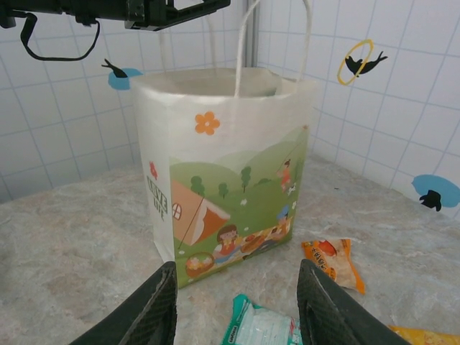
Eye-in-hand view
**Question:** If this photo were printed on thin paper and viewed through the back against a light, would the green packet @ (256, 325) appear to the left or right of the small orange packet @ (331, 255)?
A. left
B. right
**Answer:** B

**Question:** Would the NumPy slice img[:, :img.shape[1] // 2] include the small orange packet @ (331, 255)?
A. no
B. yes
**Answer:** A

